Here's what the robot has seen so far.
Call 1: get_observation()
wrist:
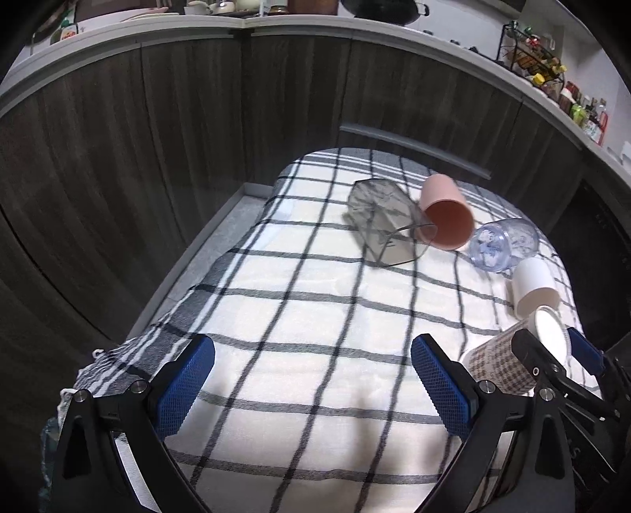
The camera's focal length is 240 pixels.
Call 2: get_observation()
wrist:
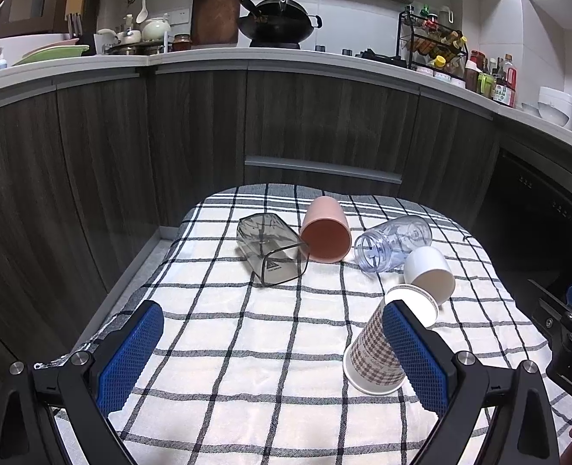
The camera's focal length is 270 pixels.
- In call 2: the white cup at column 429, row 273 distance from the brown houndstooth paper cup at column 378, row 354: 6 in
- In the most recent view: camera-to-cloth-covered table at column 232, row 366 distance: 9 in
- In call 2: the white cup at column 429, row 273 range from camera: 12 in
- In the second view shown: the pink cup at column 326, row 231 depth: 14 in
